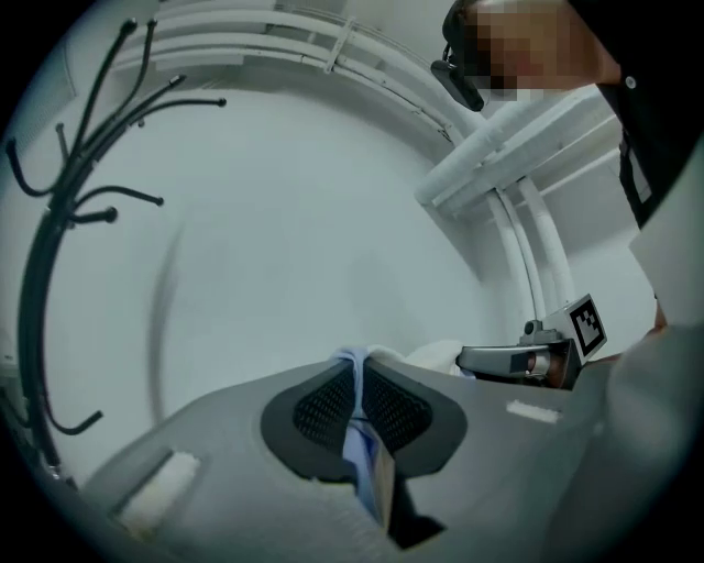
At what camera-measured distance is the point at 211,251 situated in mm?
402

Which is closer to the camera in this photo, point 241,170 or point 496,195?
point 241,170

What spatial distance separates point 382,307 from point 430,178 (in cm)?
79.6

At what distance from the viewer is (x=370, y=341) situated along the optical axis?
1.755 feet

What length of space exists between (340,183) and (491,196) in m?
0.87

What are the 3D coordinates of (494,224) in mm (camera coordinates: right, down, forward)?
(966, -374, 927)

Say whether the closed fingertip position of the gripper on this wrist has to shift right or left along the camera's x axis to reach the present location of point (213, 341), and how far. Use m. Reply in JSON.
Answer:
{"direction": "left", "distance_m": 0.390}

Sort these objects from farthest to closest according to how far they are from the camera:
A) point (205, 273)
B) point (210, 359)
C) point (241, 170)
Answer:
point (241, 170) → point (205, 273) → point (210, 359)

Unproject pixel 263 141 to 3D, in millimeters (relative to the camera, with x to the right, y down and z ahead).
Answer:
(-438, -649, 586)

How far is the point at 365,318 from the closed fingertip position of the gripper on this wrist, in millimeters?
453

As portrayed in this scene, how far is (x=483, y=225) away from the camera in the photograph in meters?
1.00

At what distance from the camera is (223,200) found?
0.45 meters

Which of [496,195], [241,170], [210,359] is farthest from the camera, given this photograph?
[496,195]

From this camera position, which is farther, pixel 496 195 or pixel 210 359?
pixel 496 195

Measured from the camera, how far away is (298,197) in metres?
0.58

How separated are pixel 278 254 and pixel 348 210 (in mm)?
343

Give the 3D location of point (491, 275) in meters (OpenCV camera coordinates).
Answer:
(0.902, -0.018, 0.925)

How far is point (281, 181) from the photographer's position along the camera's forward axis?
1.857ft

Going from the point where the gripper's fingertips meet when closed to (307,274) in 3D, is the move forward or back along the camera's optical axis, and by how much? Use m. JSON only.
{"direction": "forward", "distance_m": 0.403}

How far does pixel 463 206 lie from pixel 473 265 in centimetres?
40.4

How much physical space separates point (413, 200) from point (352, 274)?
0.65 m

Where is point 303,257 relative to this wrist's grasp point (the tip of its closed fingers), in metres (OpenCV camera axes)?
(-0.182, -0.120, 0.414)

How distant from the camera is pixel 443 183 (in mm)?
788

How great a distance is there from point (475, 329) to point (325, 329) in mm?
864

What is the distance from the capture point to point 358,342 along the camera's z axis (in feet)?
1.70

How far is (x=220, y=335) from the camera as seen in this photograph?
35.9cm

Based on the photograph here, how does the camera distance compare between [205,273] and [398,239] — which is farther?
[398,239]
